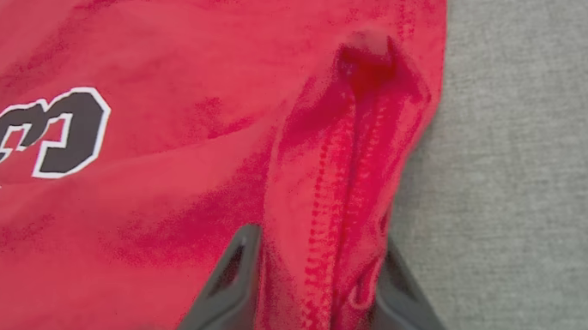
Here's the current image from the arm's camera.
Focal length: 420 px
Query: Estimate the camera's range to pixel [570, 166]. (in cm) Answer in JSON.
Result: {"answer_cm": 11.7}
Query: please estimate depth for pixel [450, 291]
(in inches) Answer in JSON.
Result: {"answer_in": 4.3}
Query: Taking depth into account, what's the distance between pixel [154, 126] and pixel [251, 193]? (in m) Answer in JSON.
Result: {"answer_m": 0.063}
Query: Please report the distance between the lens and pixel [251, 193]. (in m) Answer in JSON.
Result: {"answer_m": 0.132}
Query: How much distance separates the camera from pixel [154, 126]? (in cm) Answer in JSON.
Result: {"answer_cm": 17.3}
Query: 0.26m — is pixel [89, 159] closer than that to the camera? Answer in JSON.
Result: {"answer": true}
